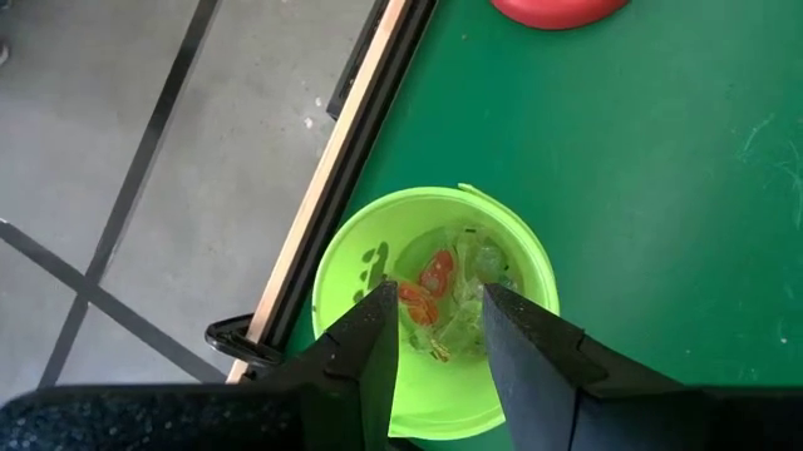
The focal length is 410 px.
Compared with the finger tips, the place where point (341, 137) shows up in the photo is higher.
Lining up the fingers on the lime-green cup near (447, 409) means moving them 0.02 m to the right and 0.14 m down.
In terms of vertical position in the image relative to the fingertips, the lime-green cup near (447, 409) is further down.
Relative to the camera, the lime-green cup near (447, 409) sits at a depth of 0.26 m.
